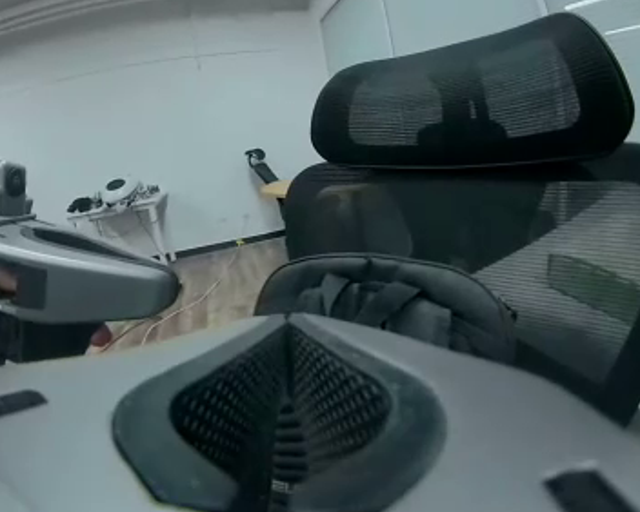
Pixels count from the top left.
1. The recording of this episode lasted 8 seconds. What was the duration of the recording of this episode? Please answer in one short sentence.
The recording lasted 8 seconds.
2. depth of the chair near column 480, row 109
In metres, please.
Around 0.24 meters
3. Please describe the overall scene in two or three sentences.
The photo shows an indoor room with pale walls and a wood-look floor, viewed over a grey device with a dark perforated section. A black mesh-backed chair with a headrest stands close by, with a dark bag on it. In the background, a white piece of furniture holds assorted items, and a thin cable runs across the floor.
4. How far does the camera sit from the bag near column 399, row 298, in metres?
Around 0.27 meters
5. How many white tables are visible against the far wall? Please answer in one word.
One
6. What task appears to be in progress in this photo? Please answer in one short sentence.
The device appears to be approaching a dark bag resting on a seat, although the exact task is not certain.
